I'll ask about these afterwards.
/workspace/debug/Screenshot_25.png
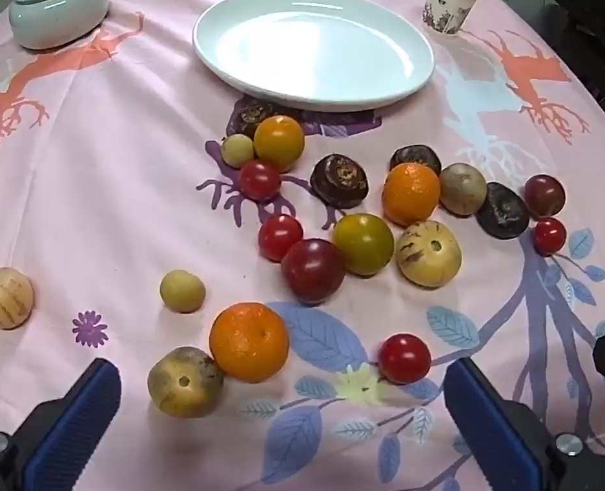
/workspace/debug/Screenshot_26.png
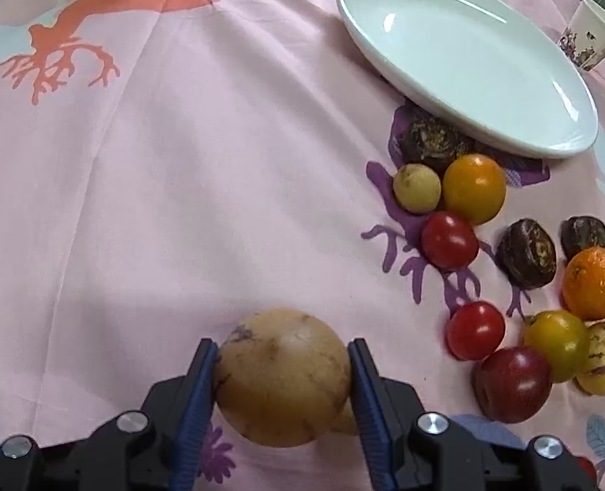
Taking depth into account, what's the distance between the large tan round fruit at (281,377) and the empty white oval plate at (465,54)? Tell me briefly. About 33.6cm.
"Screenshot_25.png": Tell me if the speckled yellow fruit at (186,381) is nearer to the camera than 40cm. Yes.
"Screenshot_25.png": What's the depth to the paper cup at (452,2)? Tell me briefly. Roughly 41.6cm.
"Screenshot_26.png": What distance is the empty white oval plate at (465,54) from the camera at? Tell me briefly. The depth is 31.2cm.
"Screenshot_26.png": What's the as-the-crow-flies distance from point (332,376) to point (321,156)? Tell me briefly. Looks like 15.3cm.
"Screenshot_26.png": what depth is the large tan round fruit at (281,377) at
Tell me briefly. Estimated at 9.9cm.
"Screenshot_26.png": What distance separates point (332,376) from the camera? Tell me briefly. Somewhere near 10.4cm.
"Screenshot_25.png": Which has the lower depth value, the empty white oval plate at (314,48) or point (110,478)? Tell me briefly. Point (110,478) is closest.
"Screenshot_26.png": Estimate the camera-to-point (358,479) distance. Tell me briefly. Estimated at 15.7cm.
